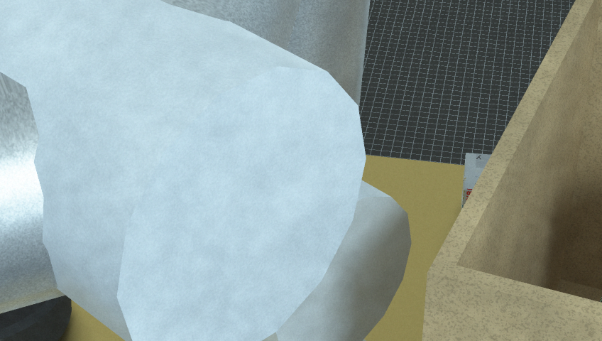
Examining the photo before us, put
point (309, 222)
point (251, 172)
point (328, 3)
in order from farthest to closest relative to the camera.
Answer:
point (328, 3), point (309, 222), point (251, 172)

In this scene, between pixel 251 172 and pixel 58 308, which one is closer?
pixel 251 172

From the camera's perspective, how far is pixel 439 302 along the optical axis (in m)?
0.57

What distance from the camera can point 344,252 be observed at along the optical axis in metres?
0.68

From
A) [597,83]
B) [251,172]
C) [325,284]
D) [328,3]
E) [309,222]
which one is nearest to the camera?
[251,172]

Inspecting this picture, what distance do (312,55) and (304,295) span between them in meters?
0.21

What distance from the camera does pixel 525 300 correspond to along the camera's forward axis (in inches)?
21.74

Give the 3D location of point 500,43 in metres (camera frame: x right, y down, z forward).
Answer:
(0.404, -0.256, 2.802)

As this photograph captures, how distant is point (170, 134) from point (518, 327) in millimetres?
241

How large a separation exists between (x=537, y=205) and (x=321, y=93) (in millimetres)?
359

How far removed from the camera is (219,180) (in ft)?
1.26

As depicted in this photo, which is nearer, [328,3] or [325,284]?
[328,3]

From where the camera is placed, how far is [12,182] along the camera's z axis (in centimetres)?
38.8

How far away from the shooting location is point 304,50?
0.63m

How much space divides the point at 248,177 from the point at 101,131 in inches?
1.75

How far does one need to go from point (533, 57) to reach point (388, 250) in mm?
2107

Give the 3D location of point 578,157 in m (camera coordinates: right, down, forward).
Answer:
(0.171, -0.008, 0.852)

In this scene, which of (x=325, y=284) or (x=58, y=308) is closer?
(x=325, y=284)

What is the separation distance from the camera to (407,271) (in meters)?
0.92

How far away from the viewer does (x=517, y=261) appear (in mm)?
720

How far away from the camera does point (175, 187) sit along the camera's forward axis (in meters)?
0.37

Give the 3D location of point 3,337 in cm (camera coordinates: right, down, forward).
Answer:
(-17.5, 9.8, 81.2)

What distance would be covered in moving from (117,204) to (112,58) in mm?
46
